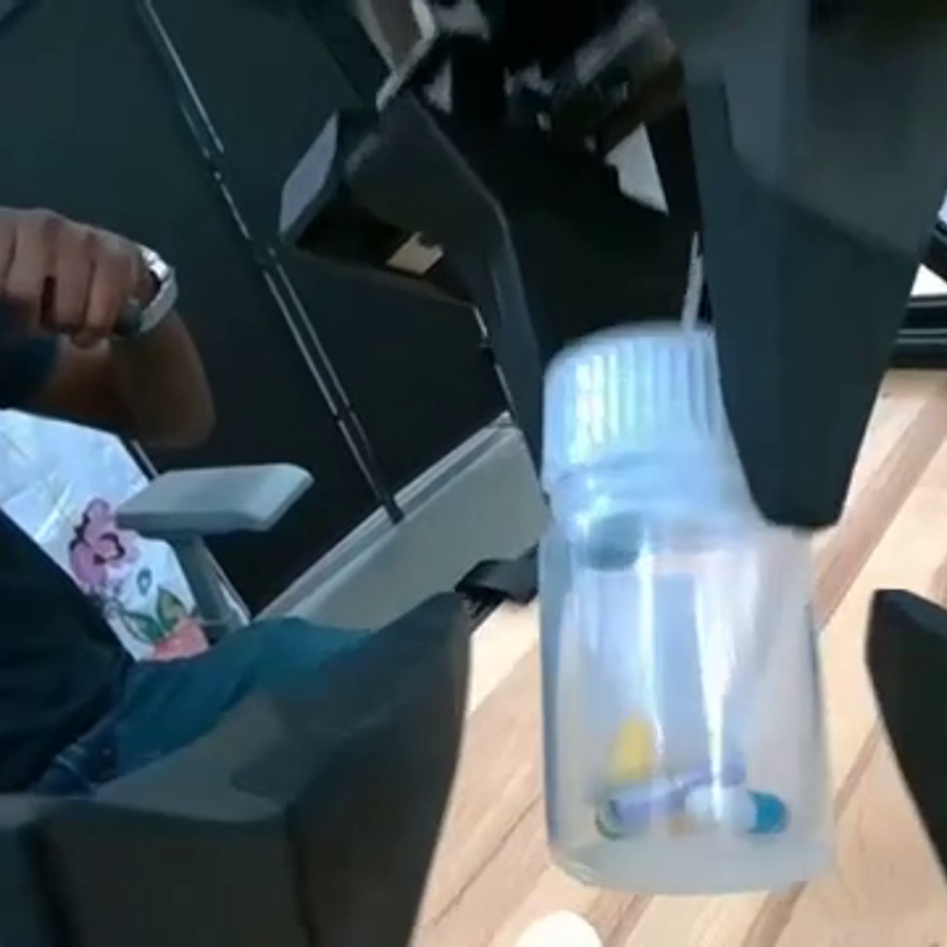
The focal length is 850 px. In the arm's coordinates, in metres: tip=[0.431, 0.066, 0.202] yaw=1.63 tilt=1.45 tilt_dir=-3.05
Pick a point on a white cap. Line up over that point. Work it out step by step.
White cap: pixel (630, 380)
Where the gripper would land: (666, 622)
Gap right in the image ≈ 0.004 m
Gap up in the image ≈ 0.005 m
Image right, in the arm's axes = (cos(yaw), sin(yaw)) = (cos(1.63), sin(1.63)) = (-0.059, 0.998)
Image up, in the arm's axes = (-sin(yaw), cos(yaw)) = (-0.998, -0.059)
Move = gap right * image right + gap up * image up = 0.004 * (-0.059, 0.998) + 0.005 * (-0.998, -0.059) = (-0.005, 0.004) m
New position = tip + move = (0.431, 0.066) + (-0.005, 0.004) = (0.426, 0.070) m
Length of the move = sqrt((-0.005)^2 + 0.004^2) = 0.006 m
Lined up to begin with (within 0.02 m)? 0.006 < 0.02, so yes
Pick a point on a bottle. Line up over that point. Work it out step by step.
Bottle: pixel (690, 798)
Where the gripper would land: (666, 622)
Gap right in the image ≈ -0.001 m
Gap up in the image ≈ -0.027 m
Image right, in the arm's axes = (cos(yaw), sin(yaw)) = (cos(1.63), sin(1.63)) = (-0.059, 0.998)
Image up, in the arm's axes = (-sin(yaw), cos(yaw)) = (-0.998, -0.059)
Move = gap right * image right + gap up * image up = -0.001 * (-0.059, 0.998) + (-0.027) * (-0.998, -0.059) = (0.027, 0.001) m
New position = tip + move = (0.431, 0.066) + (0.027, 0.001) = (0.458, 0.067) m
Length of the move = sqrt(0.027^2 + 0.001^2) = 0.027 m
Lined up to begin with (within 0.02 m)? 0.027 >= 0.02, so no
